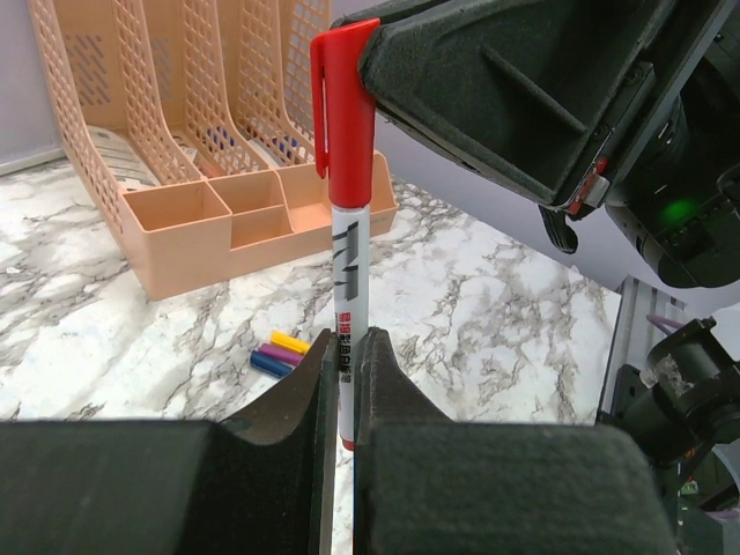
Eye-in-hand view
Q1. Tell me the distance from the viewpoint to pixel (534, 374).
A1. approximately 20.1 inches

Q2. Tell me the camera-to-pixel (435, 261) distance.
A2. approximately 24.3 inches

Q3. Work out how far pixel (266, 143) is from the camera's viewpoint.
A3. approximately 26.5 inches

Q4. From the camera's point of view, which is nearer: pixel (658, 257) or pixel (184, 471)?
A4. pixel (184, 471)

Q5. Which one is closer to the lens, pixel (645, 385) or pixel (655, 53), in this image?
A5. pixel (655, 53)

